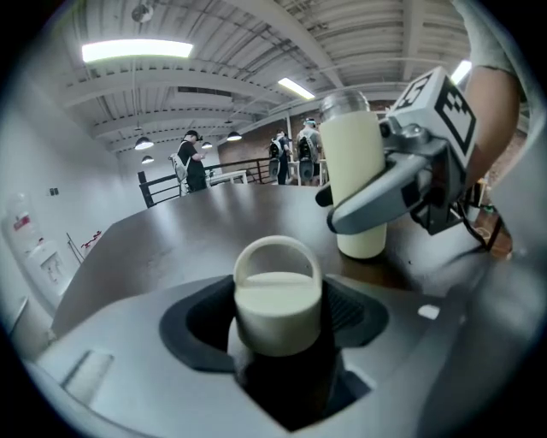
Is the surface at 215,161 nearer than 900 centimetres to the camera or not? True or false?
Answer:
true
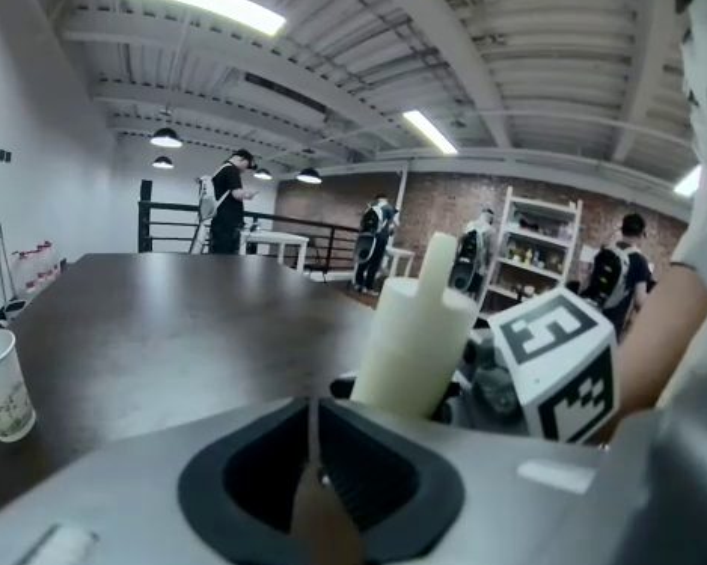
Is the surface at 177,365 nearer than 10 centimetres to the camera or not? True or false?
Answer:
false
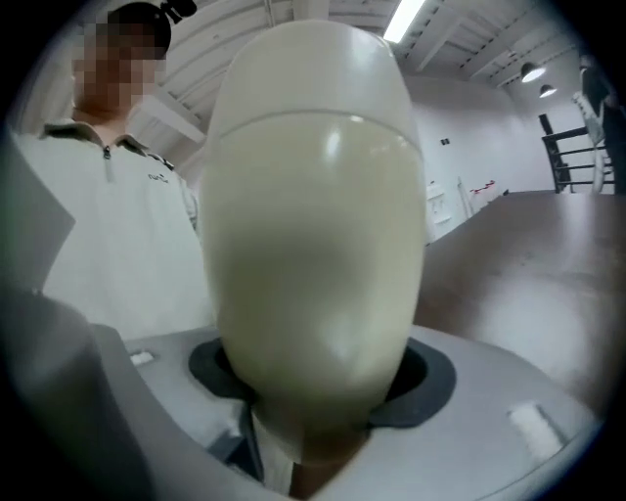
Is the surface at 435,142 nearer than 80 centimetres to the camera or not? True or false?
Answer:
false
